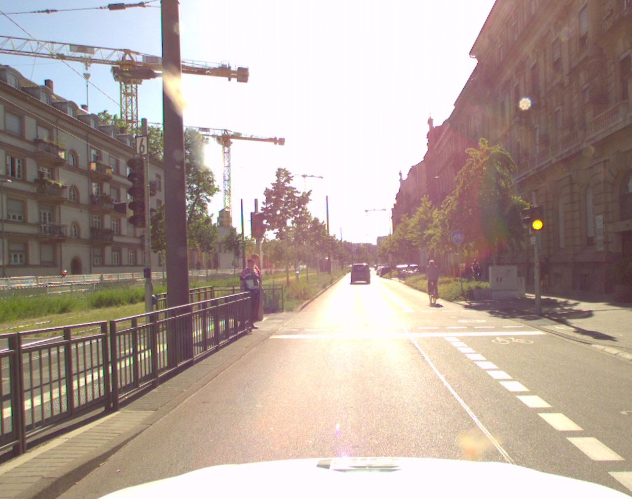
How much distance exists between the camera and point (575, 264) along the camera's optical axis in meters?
23.6

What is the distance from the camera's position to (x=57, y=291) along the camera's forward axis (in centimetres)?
2449

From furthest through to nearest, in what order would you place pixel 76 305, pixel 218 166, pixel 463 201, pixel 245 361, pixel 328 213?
pixel 218 166 > pixel 328 213 > pixel 463 201 > pixel 76 305 > pixel 245 361

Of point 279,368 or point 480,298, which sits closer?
point 279,368

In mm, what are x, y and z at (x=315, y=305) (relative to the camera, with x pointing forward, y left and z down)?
(20125, -60, 2230)

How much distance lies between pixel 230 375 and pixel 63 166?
44037 millimetres

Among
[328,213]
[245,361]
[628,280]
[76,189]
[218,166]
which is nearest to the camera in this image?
[245,361]

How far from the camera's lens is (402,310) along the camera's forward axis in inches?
691

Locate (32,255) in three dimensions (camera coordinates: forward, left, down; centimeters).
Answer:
(4065, 2155, 53)

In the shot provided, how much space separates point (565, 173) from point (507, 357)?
63.7 ft

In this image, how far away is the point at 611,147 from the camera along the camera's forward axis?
19687 mm

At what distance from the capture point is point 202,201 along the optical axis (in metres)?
73.7

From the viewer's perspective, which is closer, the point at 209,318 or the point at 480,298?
the point at 209,318

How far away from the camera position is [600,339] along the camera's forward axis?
9.36 m

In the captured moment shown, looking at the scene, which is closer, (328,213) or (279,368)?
(279,368)

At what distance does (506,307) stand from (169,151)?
1296 centimetres

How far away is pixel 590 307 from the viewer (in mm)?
15090

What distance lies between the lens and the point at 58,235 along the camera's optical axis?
1740 inches

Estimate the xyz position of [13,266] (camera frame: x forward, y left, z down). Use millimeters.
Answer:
(38468, 21733, 1301)

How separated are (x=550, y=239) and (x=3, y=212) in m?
36.6

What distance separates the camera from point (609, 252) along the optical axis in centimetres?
2022

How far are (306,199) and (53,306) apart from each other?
1164 centimetres

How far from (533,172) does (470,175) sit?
641 cm
